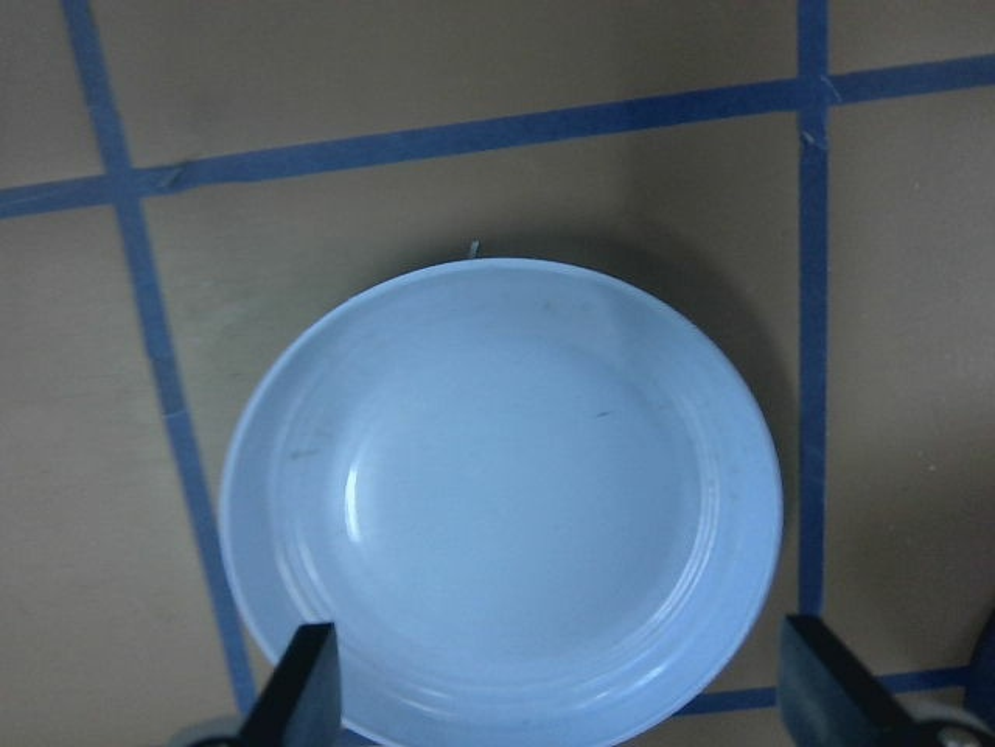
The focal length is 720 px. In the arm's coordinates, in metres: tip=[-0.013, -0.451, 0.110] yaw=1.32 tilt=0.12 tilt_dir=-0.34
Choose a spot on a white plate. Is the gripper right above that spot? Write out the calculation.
White plate: pixel (502, 470)
Spot straight below the gripper: (537, 462)
Offset right in the picture ~ -0.013 m
Offset up in the picture ~ -0.003 m
Picture right, in the arm's axes = (cos(yaw), sin(yaw)) = (cos(1.32), sin(1.32)) = (0.248, 0.969)
Picture up, in the arm's axes = (-sin(yaw), cos(yaw)) = (-0.969, 0.248)
Move = offset right * picture right + offset up * picture up = -0.013 * (0.248, 0.969) + (-0.003) * (-0.969, 0.248) = (0.000, -0.013) m
New position = tip + move = (-0.013, -0.451) + (0.000, -0.013) = (-0.013, -0.464) m
Distance to move = sqrt(0.000**2 + (-0.013)**2) = 0.013 m
Lined up (within 0.02 m)? 0.013 < 0.02, so yes
